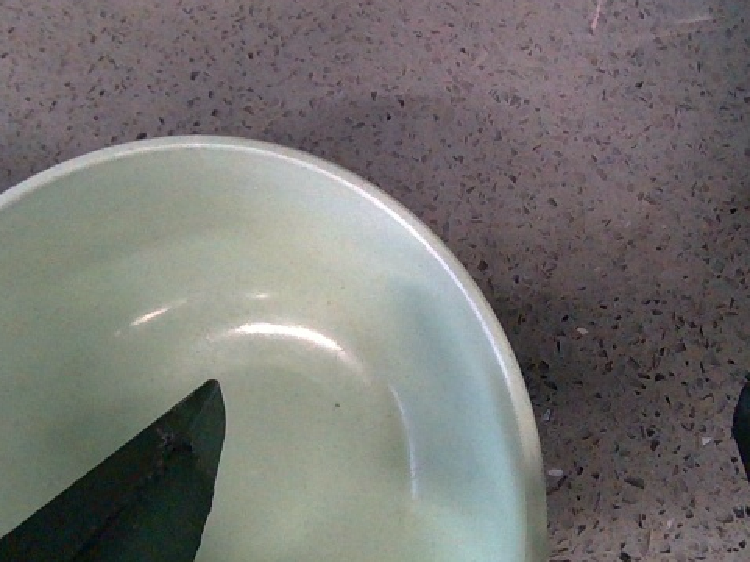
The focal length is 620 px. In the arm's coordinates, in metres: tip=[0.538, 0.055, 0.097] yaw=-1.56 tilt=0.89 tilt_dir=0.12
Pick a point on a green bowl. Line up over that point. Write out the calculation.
Green bowl: pixel (144, 270)
Spot straight below the gripper: (464, 403)
Offset right in the picture: about -0.074 m
Offset up in the picture: about 0.032 m
Picture right, in the arm's axes = (cos(yaw), sin(yaw)) = (cos(-1.56), sin(-1.56)) = (0.011, -1.000)
Picture up, in the arm's axes = (-sin(yaw), cos(yaw)) = (1.000, 0.011)
Move = offset right * picture right + offset up * picture up = -0.074 * (0.011, -1.000) + 0.032 * (1.000, 0.011) = (0.031, 0.074) m
Target = tip + move = (0.538, 0.055) + (0.031, 0.074) = (0.569, 0.129) m
Distance to move = sqrt(0.031^2 + 0.074^2) = 0.080 m
Lined up before the move (within 0.02 m)? 0.080 >= 0.02, so no
